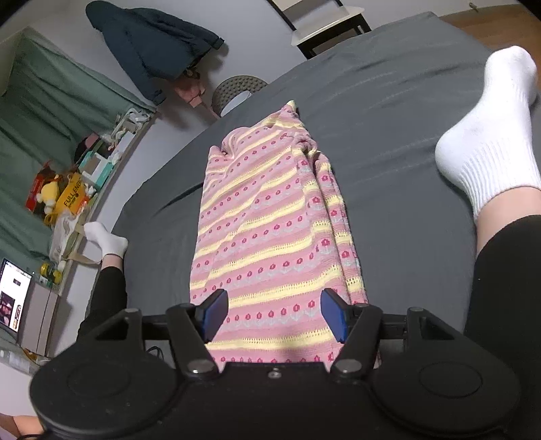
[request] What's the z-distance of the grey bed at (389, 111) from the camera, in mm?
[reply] 294 mm.
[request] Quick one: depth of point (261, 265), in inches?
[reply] 11.4 in.
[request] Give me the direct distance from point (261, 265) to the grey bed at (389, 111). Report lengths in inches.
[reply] 10.5 in.
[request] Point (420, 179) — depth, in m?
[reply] 0.226 m.
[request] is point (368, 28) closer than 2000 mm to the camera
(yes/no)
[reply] Yes.
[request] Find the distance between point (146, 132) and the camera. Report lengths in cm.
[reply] 136.5 cm.
